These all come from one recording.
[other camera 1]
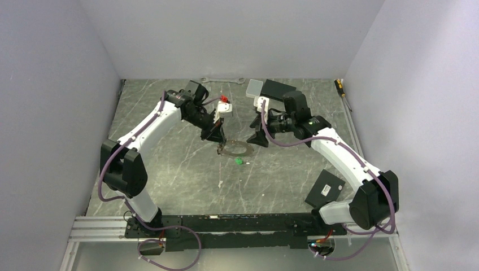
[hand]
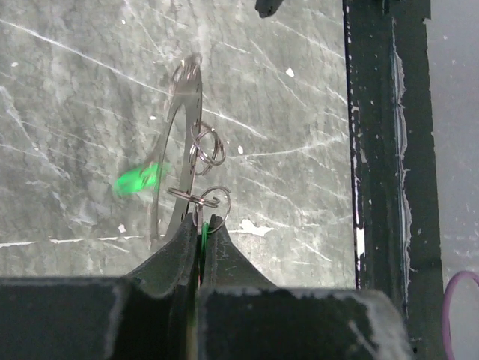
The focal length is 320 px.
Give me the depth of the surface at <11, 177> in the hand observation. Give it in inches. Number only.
10.8

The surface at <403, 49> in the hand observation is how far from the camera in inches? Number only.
16.1

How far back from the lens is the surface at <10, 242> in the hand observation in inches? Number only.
10.7

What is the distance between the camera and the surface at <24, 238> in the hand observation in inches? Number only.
10.8

